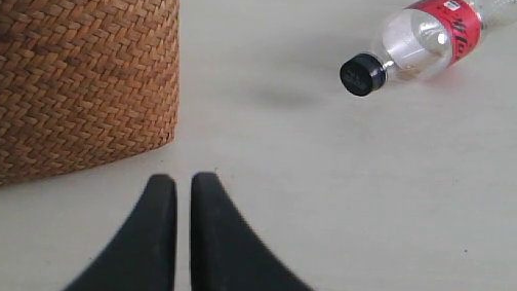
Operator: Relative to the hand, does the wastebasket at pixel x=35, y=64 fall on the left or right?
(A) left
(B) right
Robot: (A)
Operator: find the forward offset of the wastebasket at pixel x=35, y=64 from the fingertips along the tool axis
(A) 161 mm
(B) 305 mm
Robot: (A)
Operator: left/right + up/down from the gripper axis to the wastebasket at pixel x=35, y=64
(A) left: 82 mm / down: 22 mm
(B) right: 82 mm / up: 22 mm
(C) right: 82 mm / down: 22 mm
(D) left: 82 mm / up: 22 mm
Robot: (A)
